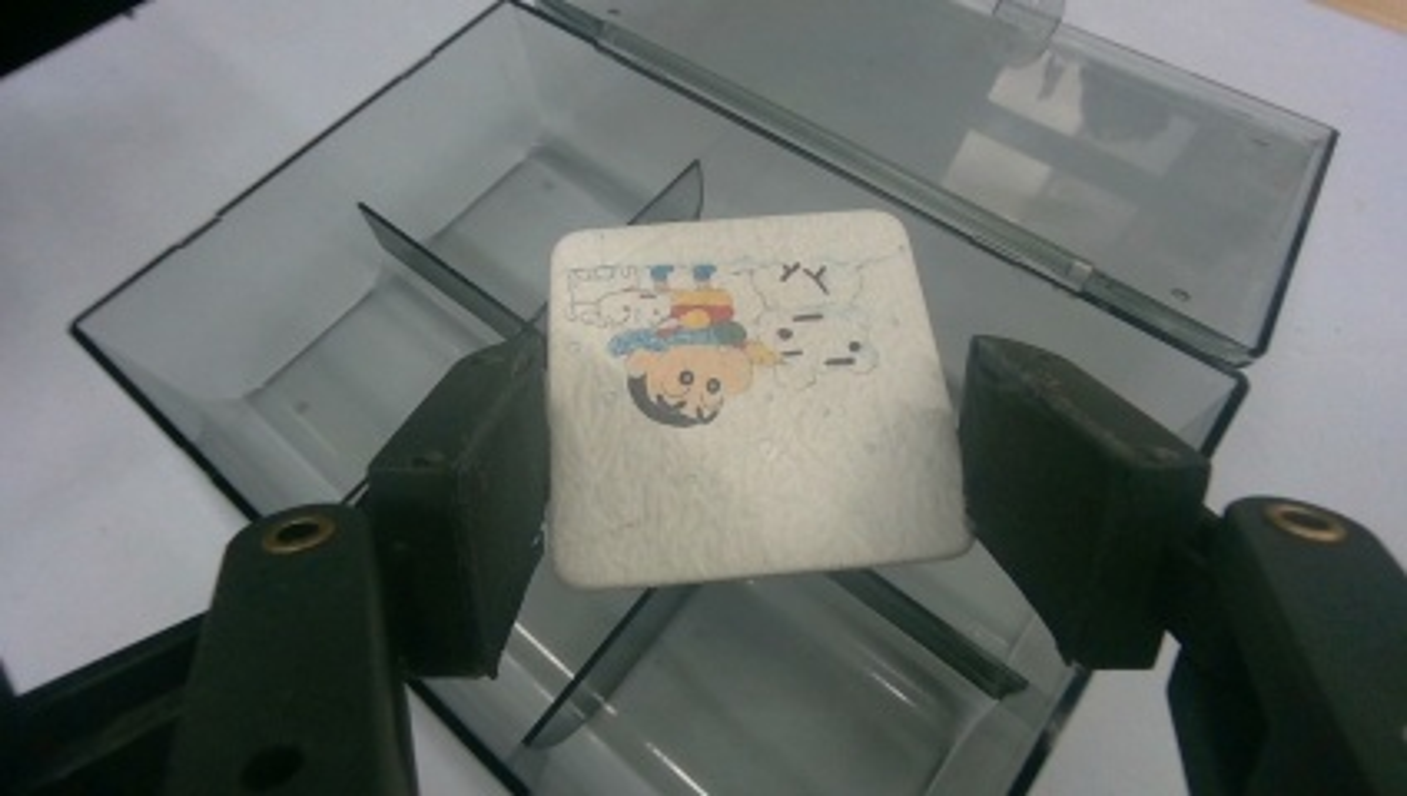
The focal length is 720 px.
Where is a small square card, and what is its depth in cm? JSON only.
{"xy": [748, 409], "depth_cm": 9.6}
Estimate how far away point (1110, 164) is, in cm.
20.2
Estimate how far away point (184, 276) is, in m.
0.152
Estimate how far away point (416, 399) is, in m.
0.178
